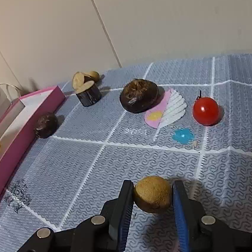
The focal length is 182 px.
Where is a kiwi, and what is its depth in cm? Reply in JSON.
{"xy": [152, 193], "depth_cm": 11.0}
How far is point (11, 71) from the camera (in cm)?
43.0
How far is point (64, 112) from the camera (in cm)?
27.9
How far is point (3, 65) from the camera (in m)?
0.416
